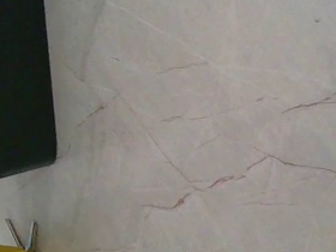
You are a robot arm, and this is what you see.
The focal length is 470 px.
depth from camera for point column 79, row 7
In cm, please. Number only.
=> 19.7
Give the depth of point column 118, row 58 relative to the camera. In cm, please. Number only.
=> 18.6
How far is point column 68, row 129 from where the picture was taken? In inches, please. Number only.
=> 8.7
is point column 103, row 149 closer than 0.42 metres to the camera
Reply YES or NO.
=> YES
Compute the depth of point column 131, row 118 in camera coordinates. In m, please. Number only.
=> 0.187
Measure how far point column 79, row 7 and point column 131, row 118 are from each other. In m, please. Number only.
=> 0.051
